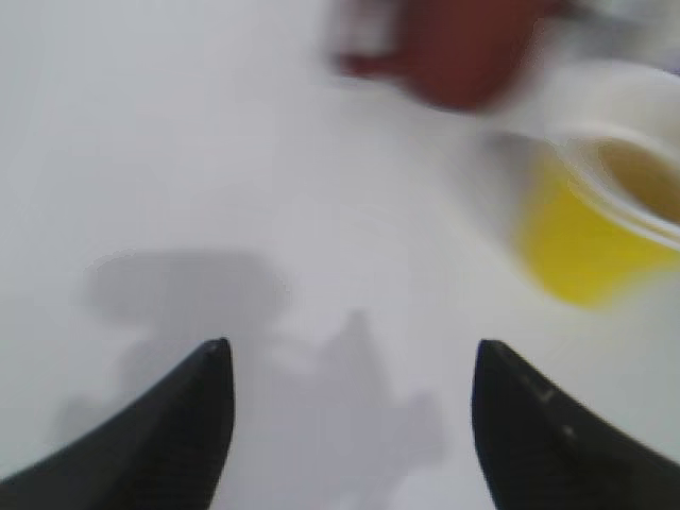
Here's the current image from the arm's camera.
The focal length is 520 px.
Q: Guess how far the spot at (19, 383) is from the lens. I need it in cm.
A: 20.6 centimeters
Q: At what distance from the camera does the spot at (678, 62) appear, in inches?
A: 10.3 inches
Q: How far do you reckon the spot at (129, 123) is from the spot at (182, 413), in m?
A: 0.218 meters
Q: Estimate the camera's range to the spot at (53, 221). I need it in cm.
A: 24.0 centimeters
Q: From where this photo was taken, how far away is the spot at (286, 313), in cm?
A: 22.6 centimeters
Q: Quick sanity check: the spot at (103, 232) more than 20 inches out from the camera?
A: no
